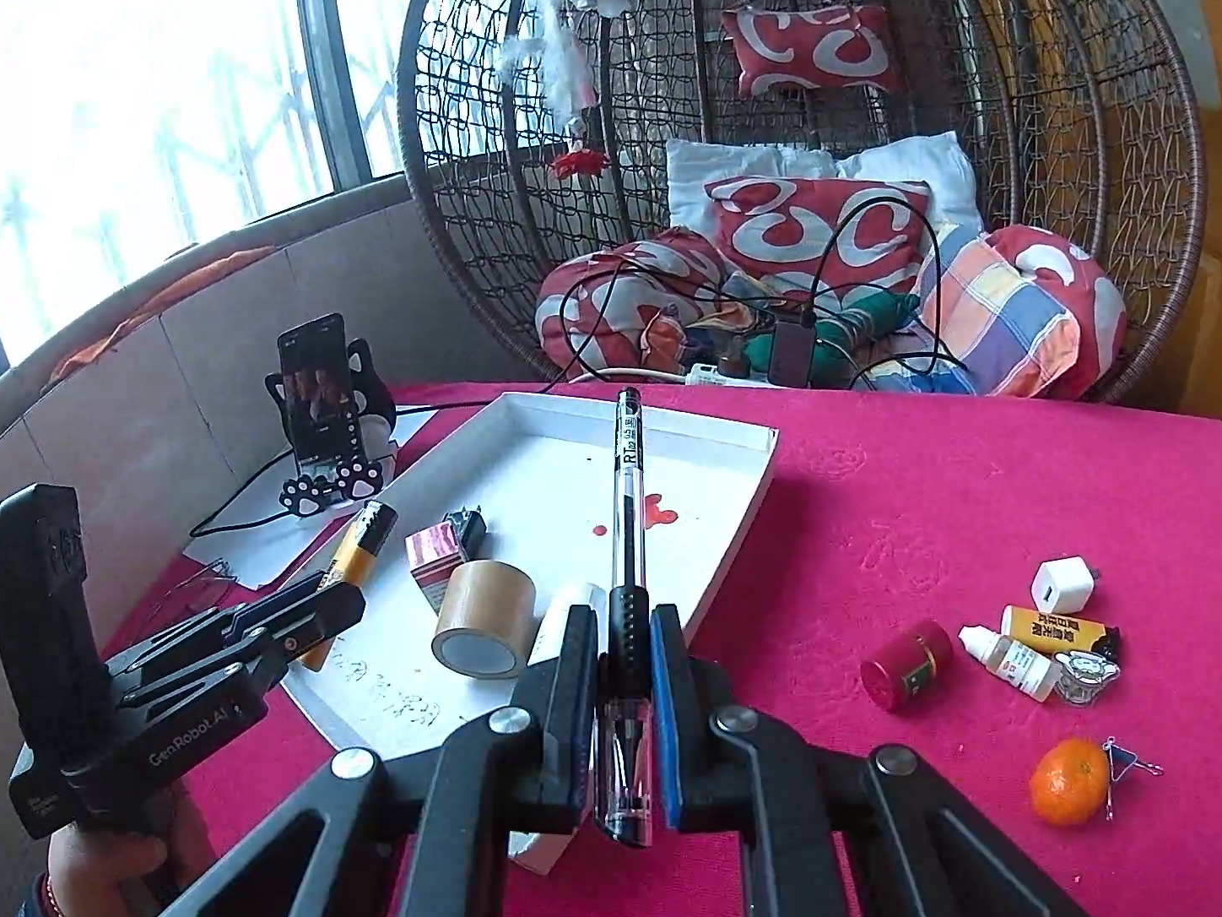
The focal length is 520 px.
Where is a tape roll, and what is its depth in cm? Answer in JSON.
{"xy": [485, 618], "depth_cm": 24.5}
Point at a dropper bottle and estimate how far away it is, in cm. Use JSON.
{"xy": [1011, 660], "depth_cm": 18.9}
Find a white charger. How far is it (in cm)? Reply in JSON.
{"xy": [1063, 584], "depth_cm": 20.0}
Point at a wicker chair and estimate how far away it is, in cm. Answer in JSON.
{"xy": [796, 124], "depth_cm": 80.3}
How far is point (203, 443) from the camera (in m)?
0.44
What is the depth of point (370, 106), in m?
0.77
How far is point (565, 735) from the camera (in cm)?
7.0
